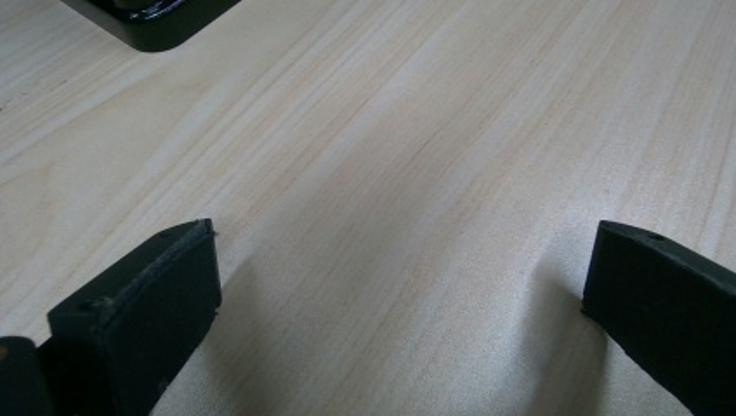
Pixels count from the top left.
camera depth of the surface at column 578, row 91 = 0.134 meters
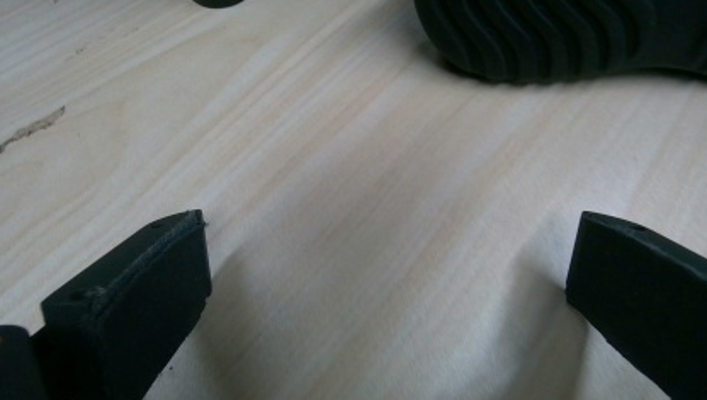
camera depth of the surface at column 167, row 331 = 0.068 meters
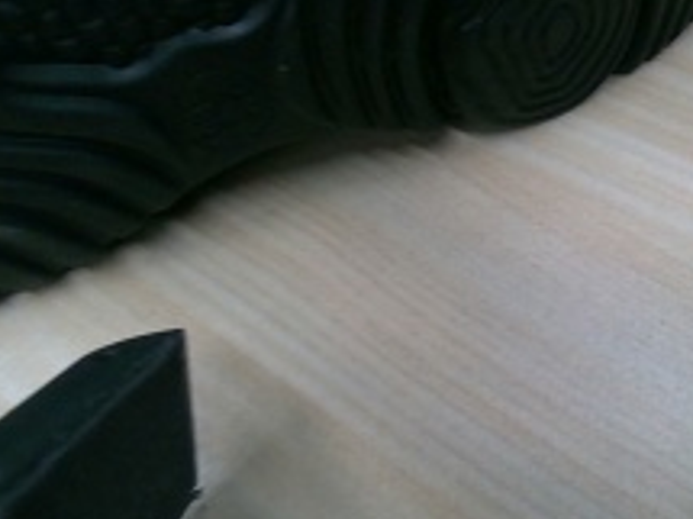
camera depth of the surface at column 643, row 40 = 0.121 meters
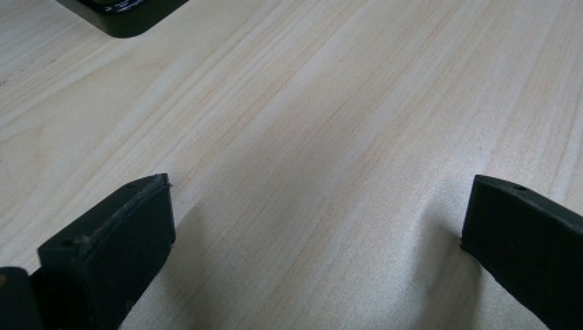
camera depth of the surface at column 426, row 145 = 0.118 meters
